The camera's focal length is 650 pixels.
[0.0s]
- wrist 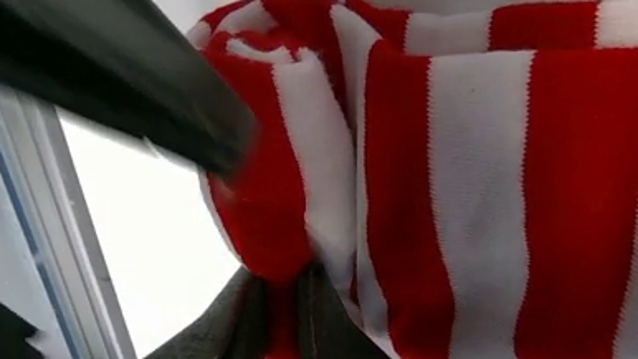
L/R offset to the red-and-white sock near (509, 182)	right: 3.7 cm
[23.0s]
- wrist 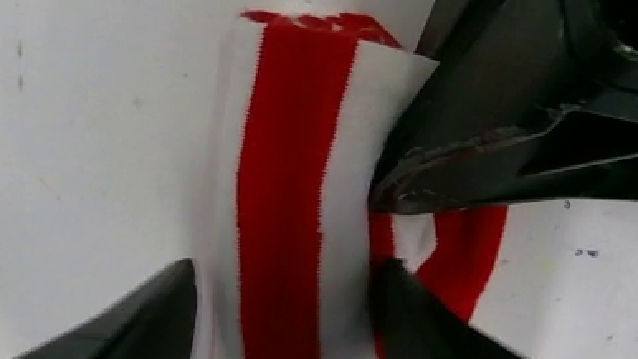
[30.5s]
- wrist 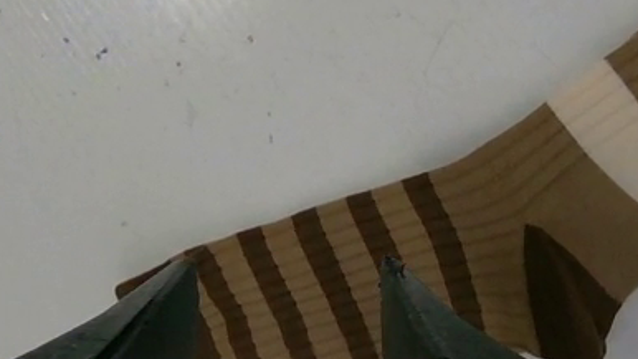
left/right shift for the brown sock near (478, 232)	right: 6.9 cm
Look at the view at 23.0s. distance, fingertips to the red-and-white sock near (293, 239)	2.0 cm
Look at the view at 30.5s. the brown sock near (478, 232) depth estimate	24.8 cm
